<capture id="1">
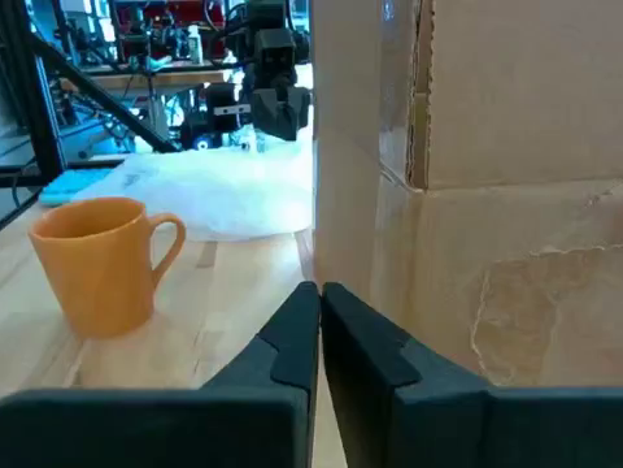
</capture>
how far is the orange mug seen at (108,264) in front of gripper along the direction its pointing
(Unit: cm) About 19.1cm.
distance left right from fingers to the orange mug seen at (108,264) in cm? Left 14.6cm.
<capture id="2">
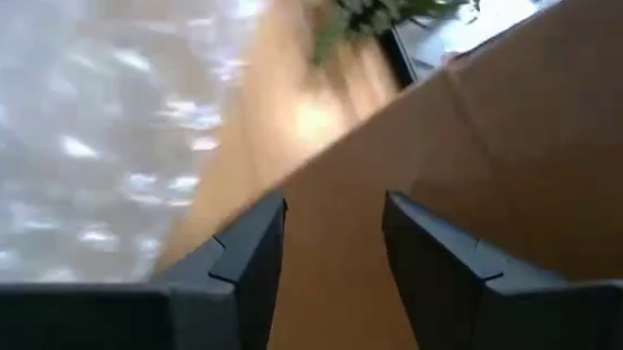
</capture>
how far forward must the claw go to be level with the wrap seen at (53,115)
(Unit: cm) About 7.9cm.
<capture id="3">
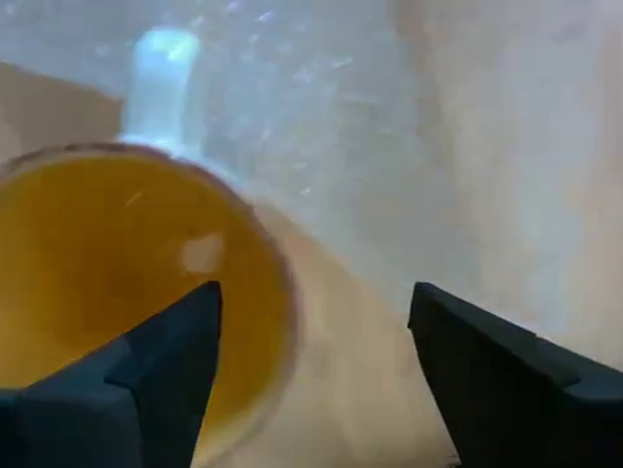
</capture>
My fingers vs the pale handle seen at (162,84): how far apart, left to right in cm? Left 6.2cm.
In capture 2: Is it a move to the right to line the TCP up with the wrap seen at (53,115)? No.
